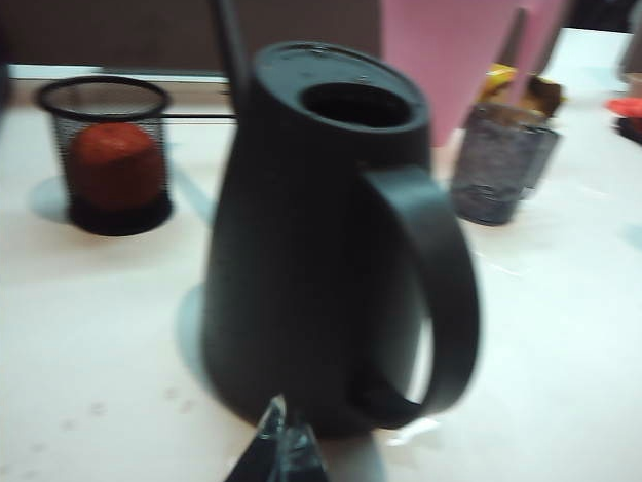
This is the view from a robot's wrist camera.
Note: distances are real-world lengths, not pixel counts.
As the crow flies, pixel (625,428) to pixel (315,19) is 0.633 meters.
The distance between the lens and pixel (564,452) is 0.263 meters.
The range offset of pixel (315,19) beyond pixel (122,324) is 0.390 meters.
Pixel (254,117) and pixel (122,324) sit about 0.178 meters from each other.
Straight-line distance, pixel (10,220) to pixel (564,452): 0.421 meters.
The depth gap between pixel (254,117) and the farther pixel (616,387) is 0.110 meters.
